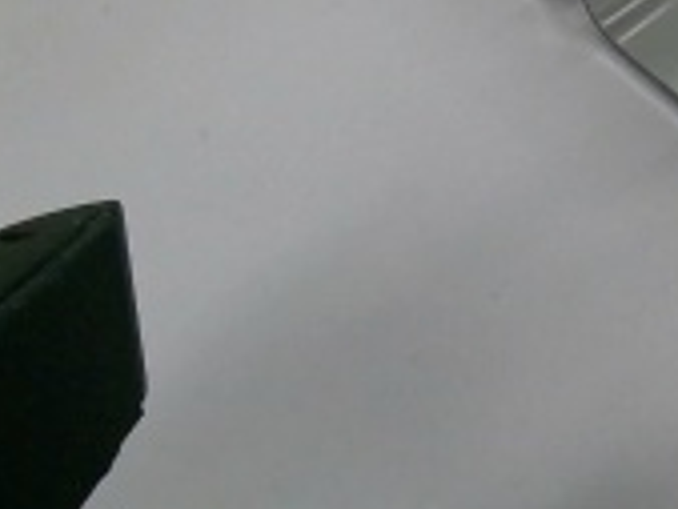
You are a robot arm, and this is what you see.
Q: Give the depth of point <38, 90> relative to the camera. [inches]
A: 8.9in
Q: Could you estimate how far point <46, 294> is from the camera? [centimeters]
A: 8.0cm
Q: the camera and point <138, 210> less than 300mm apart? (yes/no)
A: yes
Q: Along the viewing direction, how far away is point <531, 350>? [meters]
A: 0.167m
